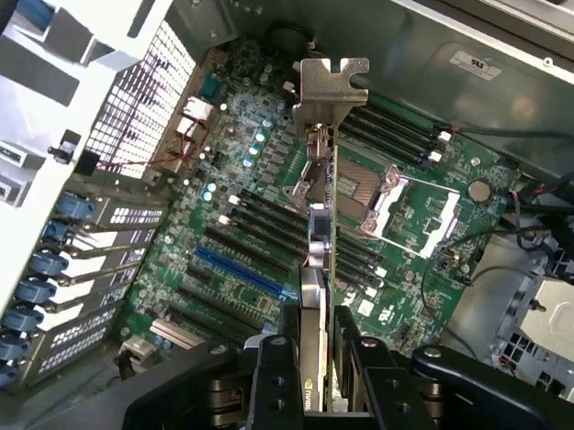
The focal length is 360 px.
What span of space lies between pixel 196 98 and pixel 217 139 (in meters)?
0.04

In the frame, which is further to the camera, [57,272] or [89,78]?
[57,272]

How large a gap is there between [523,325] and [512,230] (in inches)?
4.37

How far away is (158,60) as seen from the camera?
254 millimetres

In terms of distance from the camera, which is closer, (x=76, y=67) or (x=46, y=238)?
(x=46, y=238)

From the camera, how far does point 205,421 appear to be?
0.316 feet

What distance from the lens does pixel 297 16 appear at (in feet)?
0.90

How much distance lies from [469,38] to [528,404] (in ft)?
0.61

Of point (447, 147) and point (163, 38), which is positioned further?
point (447, 147)

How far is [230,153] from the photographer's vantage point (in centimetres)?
34.7

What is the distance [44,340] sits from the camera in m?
0.24

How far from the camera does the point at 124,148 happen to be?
0.862ft

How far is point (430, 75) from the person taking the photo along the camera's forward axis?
0.27 meters

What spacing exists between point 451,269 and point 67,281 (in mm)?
314

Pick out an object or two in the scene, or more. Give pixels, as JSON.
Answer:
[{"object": "gpu", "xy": [318, 243]}]

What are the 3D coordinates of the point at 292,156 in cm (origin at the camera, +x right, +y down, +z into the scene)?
(0.5, -5.5, 34.3)

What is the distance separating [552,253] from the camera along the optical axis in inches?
13.08

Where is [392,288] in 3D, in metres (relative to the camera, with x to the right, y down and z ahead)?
(0.099, 0.069, 0.336)
